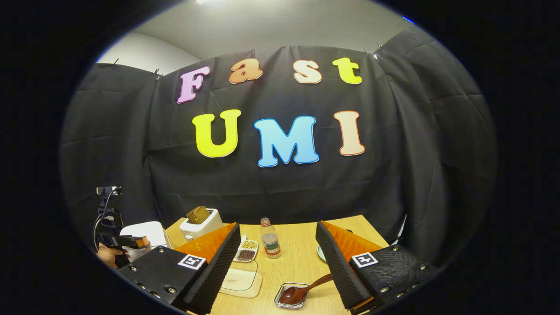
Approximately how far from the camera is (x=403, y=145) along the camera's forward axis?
0.73 m

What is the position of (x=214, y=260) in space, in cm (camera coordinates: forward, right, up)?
(6.7, -4.3, -7.7)

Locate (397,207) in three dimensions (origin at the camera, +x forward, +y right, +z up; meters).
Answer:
(0.735, 0.825, -0.386)

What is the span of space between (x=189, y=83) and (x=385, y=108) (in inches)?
55.06

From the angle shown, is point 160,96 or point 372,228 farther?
point 160,96

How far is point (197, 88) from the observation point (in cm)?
80.3

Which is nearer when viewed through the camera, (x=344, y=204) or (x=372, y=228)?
(x=372, y=228)

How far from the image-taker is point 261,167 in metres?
0.86

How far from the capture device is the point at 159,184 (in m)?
0.80

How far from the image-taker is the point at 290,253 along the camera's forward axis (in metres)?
0.49

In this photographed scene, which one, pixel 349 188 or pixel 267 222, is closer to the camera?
pixel 267 222

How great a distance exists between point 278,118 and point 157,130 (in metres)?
0.88

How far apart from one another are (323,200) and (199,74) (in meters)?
1.30

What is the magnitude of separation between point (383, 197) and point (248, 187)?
2.907 feet

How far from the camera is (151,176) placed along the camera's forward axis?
0.80 m

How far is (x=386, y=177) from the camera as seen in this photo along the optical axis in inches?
30.82

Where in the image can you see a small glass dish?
(298, 305)

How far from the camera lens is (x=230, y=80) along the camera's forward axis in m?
0.85
